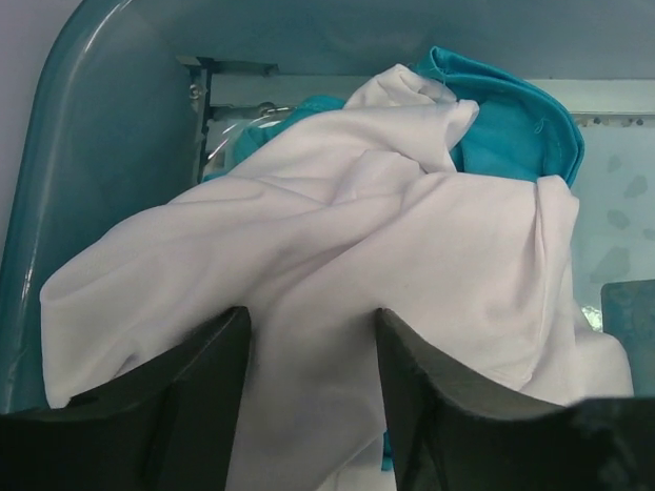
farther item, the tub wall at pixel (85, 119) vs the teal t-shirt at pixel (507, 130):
teal t-shirt
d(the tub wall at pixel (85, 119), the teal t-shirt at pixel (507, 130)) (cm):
18.1
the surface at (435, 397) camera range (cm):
7.1
